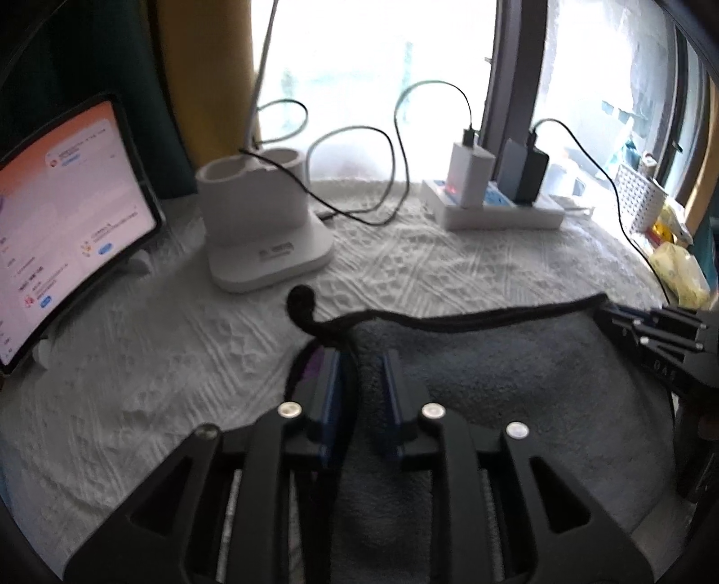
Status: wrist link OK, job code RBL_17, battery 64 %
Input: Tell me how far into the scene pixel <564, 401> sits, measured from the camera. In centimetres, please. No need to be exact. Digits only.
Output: 12
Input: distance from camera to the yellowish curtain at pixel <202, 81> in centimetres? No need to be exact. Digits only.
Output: 17
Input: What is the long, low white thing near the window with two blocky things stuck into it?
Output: A power strip
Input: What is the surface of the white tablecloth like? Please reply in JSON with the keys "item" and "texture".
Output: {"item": "white tablecloth", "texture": "raised, crinkled pattern"}
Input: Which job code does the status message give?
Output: RBL_17
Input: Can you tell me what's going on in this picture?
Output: Black gripper jaws reach toward a dark grey cloth on a table by a bright window, with a lit screen, a white stand and some plugged-in chargers nearby.
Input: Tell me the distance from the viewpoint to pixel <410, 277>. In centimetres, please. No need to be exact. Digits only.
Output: 21
